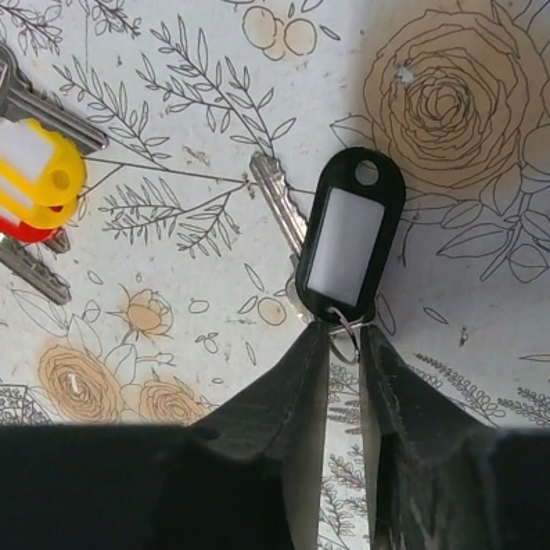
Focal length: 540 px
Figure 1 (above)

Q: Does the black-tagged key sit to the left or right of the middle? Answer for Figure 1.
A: right
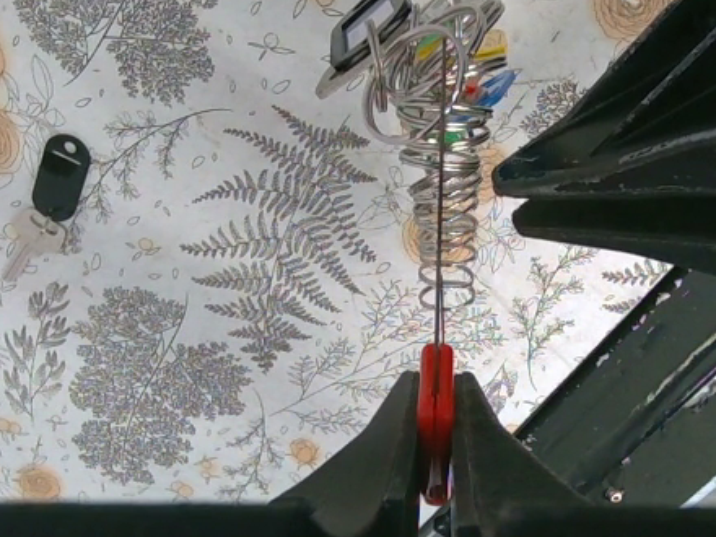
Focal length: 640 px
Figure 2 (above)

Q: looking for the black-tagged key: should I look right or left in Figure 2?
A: left
